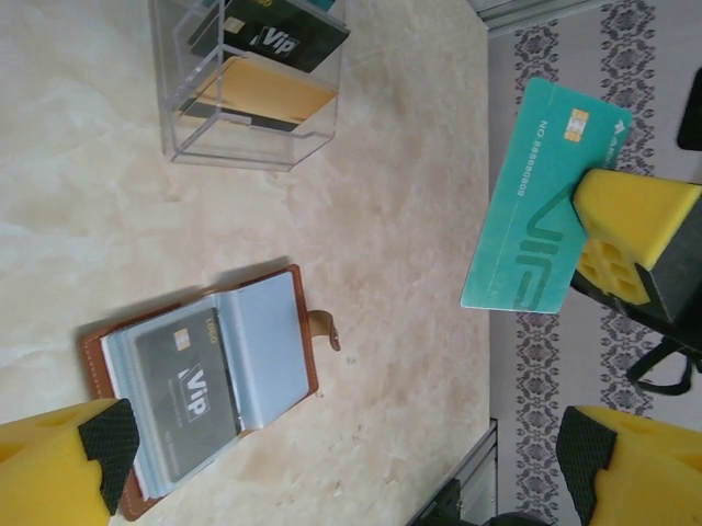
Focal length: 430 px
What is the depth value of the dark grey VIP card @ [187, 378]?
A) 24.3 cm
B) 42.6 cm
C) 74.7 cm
A
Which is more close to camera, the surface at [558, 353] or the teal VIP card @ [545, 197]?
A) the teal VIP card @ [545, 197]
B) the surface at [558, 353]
A
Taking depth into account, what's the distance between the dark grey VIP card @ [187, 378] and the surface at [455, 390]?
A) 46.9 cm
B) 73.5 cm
A
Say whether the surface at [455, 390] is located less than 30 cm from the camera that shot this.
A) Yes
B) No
B
